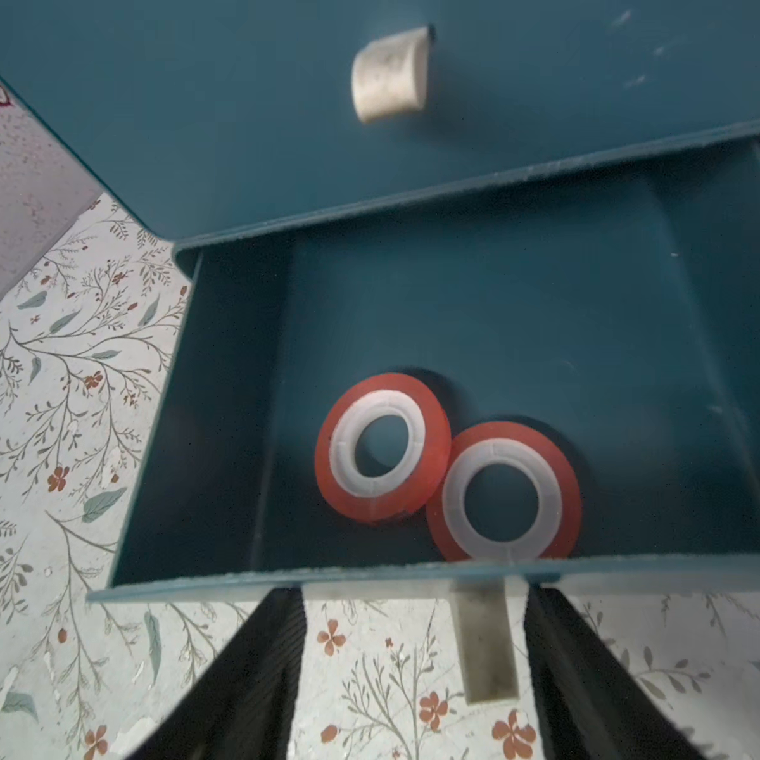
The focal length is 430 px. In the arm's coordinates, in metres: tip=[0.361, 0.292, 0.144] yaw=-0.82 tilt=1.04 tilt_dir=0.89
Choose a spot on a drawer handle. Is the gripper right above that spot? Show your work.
Drawer handle: pixel (485, 648)
Going straight down, the gripper lands at: (478, 639)
Offset right in the image ≈ 0.014 m
Offset up in the image ≈ -0.006 m
Image right, in the arm's axes = (cos(yaw), sin(yaw)) = (cos(-0.82), sin(-0.82)) = (0.682, -0.731)
Image up, in the arm's axes = (-sin(yaw), cos(yaw)) = (0.731, 0.682)
Move = offset right × image right + offset up × image up = 0.014 × (0.682, -0.731) + (-0.006) × (0.731, 0.682) = (0.005, -0.014) m
Goal = tip + move = (0.361, 0.292) + (0.005, -0.014) = (0.366, 0.278) m
Distance to move = √(0.005² + (-0.014)²) = 0.015 m
Lined up (within 0.02 m)? 0.015 < 0.02, so yes
